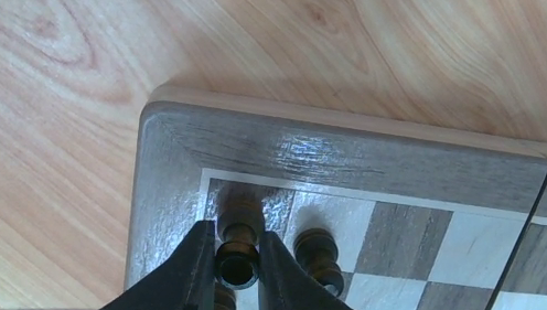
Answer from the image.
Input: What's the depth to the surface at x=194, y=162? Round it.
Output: Maybe 16 cm.
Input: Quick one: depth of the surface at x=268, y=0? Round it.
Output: I'd estimate 17 cm.
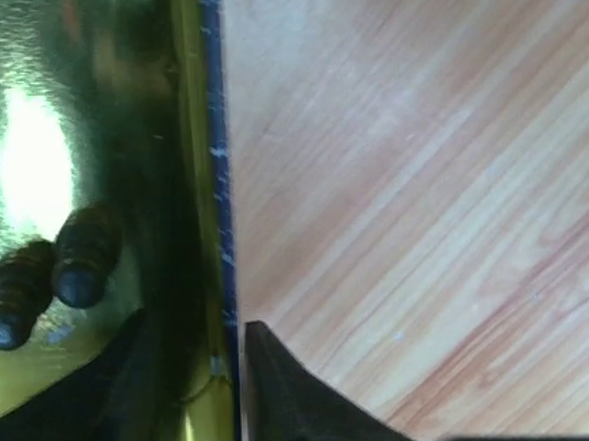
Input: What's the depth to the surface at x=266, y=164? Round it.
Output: Maybe 16 cm.
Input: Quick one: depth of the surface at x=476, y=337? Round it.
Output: I'd estimate 19 cm.
